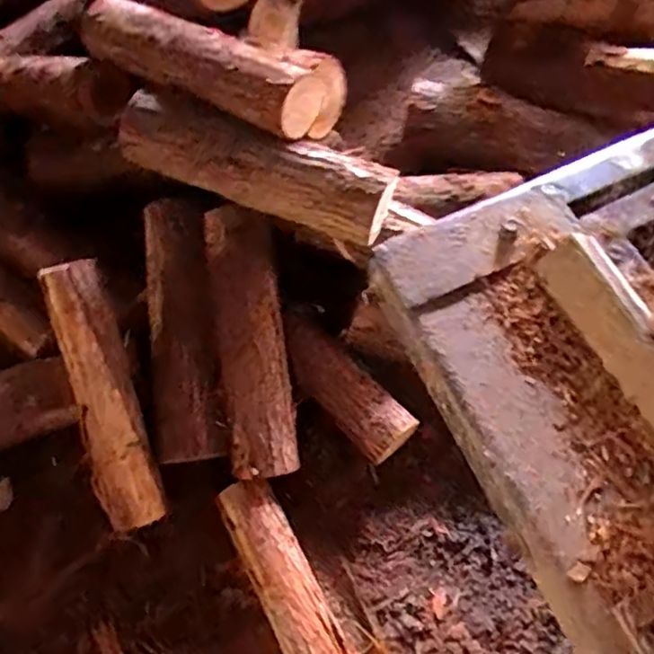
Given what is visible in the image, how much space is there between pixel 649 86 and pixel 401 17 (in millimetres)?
666

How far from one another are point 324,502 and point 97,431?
43.8 centimetres

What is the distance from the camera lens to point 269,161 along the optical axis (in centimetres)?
115.7

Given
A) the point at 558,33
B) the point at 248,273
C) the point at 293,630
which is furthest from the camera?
the point at 558,33

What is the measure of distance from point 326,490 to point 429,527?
20.7 cm

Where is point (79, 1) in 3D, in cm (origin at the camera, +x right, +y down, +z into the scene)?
(-61.1, -80.3, 161.3)

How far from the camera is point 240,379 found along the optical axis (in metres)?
1.194

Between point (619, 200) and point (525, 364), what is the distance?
0.158m

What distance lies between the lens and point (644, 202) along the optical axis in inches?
19.76

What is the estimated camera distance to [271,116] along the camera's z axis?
3.583 feet

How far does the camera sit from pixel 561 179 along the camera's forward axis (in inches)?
20.09

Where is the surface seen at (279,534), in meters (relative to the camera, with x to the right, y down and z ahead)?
(-0.083, 0.367, 1.158)

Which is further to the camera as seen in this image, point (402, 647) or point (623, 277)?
point (402, 647)

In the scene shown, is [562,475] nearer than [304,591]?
Yes

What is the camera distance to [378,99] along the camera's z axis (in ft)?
5.384

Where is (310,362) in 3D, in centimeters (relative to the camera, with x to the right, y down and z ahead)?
(-3.2, 6.7, 124.0)

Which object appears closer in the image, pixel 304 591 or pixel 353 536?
pixel 304 591

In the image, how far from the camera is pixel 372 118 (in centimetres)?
163.3

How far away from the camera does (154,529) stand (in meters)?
1.238

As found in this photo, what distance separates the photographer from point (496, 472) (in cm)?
42.3

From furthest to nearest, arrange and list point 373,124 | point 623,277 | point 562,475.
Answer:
point 373,124 > point 623,277 > point 562,475

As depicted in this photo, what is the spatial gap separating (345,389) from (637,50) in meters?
0.948

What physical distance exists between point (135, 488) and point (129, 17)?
85.2cm
